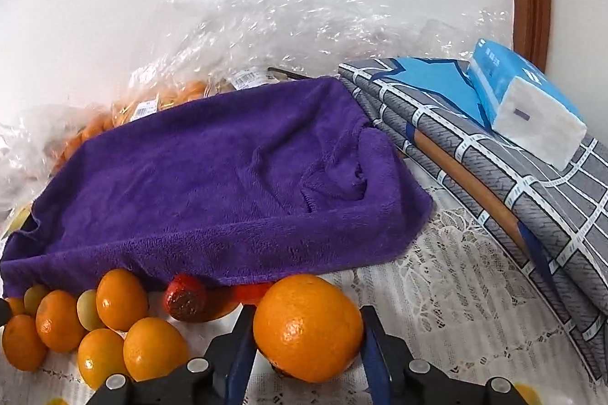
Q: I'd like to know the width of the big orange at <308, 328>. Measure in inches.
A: 1.6 in
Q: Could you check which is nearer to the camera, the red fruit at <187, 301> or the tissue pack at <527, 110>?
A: the red fruit
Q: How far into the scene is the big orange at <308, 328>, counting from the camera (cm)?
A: 9.1 cm
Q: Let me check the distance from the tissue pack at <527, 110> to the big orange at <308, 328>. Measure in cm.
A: 21.9 cm
